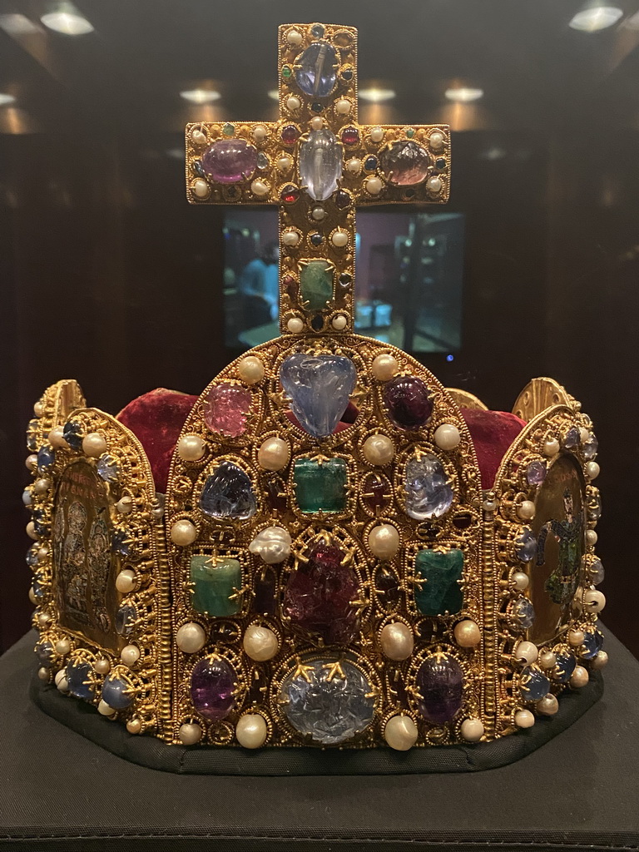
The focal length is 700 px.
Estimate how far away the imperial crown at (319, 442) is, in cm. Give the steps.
Endpoints: (319, 22), (319, 748)
True span ≈ 24.3 cm
Apparent span = 748 − 22 = 726 px
Distance = focal length × true span ÷ apparent span = 700 × 24.3 ÷ 726 = 23.4 cm
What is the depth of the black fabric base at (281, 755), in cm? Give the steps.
Endpoints: (39, 709), (598, 702)
True span ≈ 18.7 cm
Apparent span = √((598 − 39)² + (709 − 702)²) = 559 px
Distance = focal length × true span ÷ apparent span = 700 × 18.7 ÷ 559 = 23.4 cm
